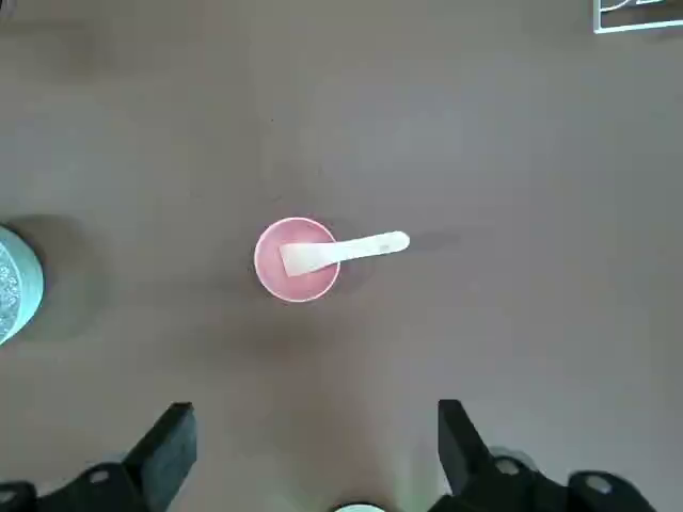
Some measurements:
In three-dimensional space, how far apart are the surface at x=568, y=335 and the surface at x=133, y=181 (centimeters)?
71.2 centimeters
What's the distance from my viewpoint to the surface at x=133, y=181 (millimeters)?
621 millimeters
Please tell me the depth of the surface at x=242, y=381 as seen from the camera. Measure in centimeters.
66.6 centimeters
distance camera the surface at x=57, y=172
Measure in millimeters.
621 millimeters
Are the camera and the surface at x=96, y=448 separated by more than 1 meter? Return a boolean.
false
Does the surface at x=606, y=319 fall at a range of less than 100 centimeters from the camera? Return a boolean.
true
